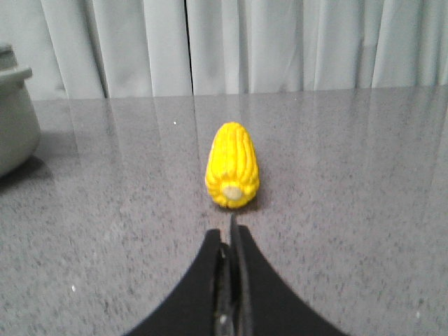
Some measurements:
Prompt: What about the corn, within 10 centimetres of the jaw tips?
Response: No.

